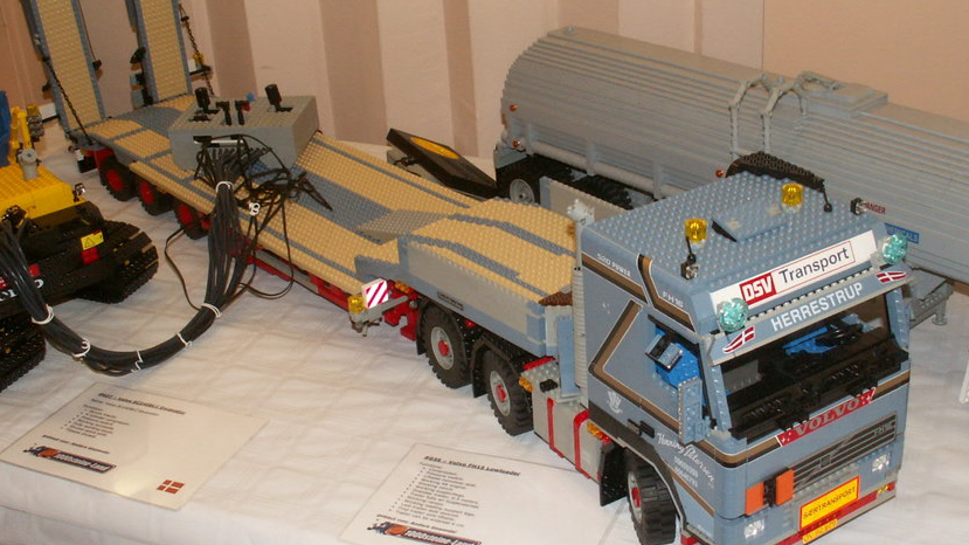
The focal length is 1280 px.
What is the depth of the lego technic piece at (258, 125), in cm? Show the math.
Edges: (169, 139), (319, 130)
True size ≈ 19.3 cm
Size in pixels = √((319 − 169)² + (139 − 130)²) = 150 px
Depth = focal length × true size / size in pixels = 1280 × 19.3 / 150 = 164.7 cm
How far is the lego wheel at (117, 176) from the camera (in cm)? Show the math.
Edges: (100, 160), (134, 198)
True size ≈ 7.0 cm
Size in pixels = √((134 − 100)² + (198 − 160)²) = 51 px
Depth = focal length × true size / size in pixels = 1280 × 7.0 / 51 = 175.7 cm
